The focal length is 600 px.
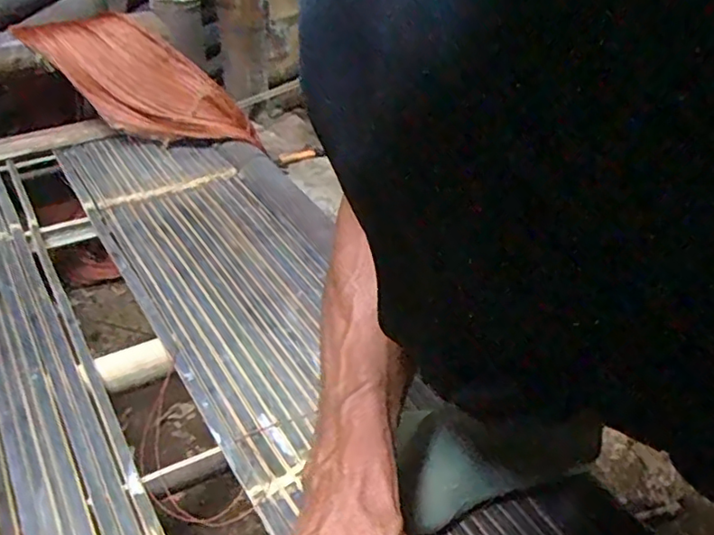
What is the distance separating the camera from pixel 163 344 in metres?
0.578

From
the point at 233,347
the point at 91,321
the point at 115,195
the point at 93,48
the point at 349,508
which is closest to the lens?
the point at 349,508

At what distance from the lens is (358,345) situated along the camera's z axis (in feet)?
1.176

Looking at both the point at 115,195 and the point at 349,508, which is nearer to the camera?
the point at 349,508

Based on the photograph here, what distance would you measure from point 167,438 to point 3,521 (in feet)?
1.662

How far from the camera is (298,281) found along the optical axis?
66.3 cm

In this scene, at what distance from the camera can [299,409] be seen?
0.526 metres

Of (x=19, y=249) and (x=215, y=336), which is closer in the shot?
(x=215, y=336)

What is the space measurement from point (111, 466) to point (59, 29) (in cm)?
69.6

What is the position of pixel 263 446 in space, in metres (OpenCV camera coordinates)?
(-0.080, 0.149, 0.483)

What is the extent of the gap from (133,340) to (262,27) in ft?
3.379

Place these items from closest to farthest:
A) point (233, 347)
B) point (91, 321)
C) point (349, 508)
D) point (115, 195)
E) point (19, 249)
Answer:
point (349, 508), point (233, 347), point (19, 249), point (115, 195), point (91, 321)

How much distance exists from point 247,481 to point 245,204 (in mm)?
416

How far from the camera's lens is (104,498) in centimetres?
43.5

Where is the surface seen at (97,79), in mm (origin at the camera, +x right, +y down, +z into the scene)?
(-384, -273, 882)

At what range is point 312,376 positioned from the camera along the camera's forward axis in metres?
0.545

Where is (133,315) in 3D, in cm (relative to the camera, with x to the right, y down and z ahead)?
(-42.4, 9.2, 109.9)

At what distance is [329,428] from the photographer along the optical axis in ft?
1.108

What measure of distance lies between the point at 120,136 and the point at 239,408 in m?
0.571

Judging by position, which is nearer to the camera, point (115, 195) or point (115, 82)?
point (115, 195)

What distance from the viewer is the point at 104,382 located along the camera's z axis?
538mm

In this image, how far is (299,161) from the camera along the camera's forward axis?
1447 millimetres

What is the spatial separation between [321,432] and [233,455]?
0.548 feet
